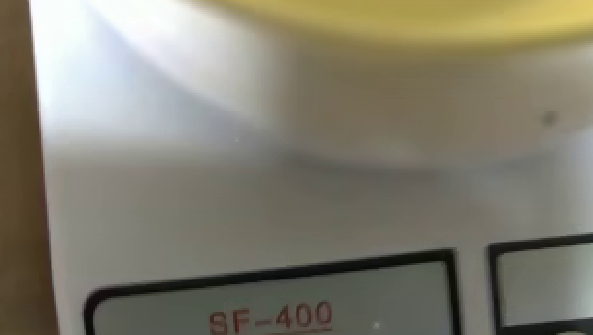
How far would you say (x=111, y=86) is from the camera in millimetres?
116

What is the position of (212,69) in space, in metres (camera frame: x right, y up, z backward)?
(-0.013, 0.015, -0.101)

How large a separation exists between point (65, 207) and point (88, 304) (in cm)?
1.8

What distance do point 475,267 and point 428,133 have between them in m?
0.028

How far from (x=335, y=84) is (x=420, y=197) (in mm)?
29

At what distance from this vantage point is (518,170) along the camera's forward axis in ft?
0.380

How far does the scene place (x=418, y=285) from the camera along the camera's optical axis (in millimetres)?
114

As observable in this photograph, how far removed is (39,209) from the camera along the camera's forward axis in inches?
5.31

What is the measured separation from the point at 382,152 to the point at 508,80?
2.2 centimetres

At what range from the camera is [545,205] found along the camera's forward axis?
0.115 metres

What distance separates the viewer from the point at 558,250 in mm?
115

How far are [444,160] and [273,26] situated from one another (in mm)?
57

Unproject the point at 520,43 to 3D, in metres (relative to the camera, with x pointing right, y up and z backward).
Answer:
(0.019, 0.010, -0.055)

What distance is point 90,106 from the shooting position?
116mm

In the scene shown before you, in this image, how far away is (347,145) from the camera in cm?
10.5

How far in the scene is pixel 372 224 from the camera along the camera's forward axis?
4.50 inches

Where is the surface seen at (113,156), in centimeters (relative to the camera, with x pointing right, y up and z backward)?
(-3.4, 0.2, -11.5)

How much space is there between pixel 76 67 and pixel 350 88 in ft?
0.174
